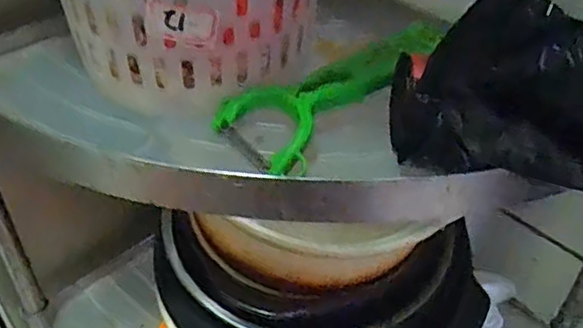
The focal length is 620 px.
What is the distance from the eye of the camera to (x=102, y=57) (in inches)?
13.90

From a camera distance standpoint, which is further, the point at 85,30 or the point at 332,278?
the point at 332,278

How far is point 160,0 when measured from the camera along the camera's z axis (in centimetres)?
30.8

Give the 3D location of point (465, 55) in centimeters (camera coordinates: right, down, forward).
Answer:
(7.2, -4.5, 25.9)

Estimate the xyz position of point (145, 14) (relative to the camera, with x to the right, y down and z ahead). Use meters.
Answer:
(-0.074, -0.075, 0.315)

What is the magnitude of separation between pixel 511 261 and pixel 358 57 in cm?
31.0

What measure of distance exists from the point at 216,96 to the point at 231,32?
0.137 feet

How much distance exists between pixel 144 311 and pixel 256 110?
29.6 centimetres

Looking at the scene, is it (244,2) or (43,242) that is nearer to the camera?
(244,2)

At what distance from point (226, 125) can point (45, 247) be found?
280 millimetres

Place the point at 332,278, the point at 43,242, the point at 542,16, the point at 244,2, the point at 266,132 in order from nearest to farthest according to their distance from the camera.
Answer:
the point at 542,16, the point at 244,2, the point at 266,132, the point at 332,278, the point at 43,242

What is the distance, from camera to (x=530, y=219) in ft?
1.68

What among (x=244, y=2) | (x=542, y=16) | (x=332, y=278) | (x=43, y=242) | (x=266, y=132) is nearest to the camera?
(x=542, y=16)

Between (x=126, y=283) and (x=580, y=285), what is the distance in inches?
15.51

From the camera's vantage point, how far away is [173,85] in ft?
1.15

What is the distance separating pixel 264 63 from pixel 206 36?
4.3cm

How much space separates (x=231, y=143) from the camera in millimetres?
354

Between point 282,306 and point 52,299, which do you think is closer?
point 282,306

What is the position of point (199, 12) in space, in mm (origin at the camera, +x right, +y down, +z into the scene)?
(-46, -77, 316)

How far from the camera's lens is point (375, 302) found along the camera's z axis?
1.417ft

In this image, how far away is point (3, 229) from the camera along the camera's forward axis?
1.563ft

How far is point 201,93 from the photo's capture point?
1.170 feet

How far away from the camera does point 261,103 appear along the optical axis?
357 millimetres
